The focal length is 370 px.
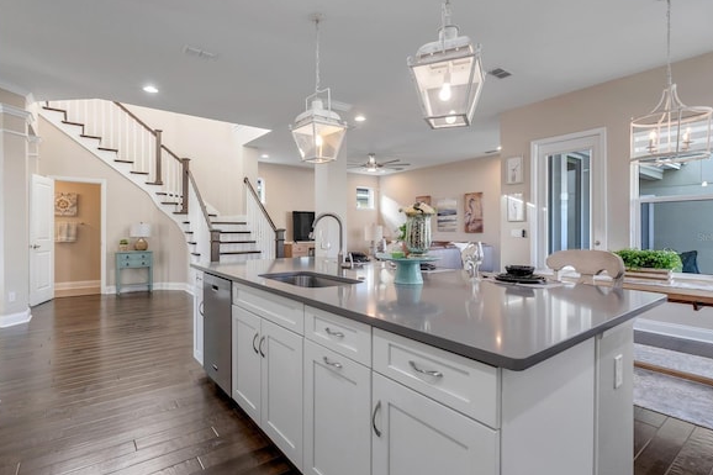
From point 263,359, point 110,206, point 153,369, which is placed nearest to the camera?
point 263,359

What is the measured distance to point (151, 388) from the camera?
274 centimetres

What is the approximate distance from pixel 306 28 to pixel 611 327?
305 centimetres

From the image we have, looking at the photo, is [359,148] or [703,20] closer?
[703,20]

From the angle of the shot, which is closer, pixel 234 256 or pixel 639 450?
pixel 639 450

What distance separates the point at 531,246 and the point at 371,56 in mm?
3284

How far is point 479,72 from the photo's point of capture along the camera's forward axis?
173 centimetres

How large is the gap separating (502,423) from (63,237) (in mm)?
8248

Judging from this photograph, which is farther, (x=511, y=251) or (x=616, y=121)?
(x=511, y=251)

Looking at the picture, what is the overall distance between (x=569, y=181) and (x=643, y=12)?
2.22 metres

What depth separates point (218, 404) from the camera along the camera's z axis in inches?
99.1

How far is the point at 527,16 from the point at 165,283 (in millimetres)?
7176

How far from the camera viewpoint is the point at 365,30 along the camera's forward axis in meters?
3.10

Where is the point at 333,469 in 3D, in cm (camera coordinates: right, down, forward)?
(-9, 94, 148)

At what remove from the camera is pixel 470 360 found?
3.23 feet

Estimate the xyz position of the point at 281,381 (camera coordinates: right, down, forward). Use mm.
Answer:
(-375, 721, 1818)

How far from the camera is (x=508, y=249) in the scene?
17.7 ft

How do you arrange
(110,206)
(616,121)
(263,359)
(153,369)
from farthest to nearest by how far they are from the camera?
(110,206) → (616,121) → (153,369) → (263,359)

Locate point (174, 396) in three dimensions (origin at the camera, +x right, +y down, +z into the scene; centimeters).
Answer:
(-132, 115, 260)

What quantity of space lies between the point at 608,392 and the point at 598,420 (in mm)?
119

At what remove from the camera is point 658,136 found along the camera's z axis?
122 inches

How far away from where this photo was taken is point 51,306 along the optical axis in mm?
5466

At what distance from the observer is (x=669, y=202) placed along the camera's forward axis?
4085mm
